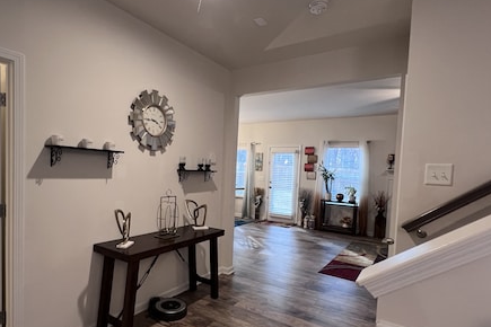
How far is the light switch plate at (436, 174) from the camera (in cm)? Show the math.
Endpoints: (424, 174), (453, 174)
True size ≈ 18.0 cm
Size in pixels = 453 - 424 = 29 px
Focal length ≈ 290 px
Distance = focal length * true size / size in pixels = 290 * 18.0 / 29 = 180.0 cm
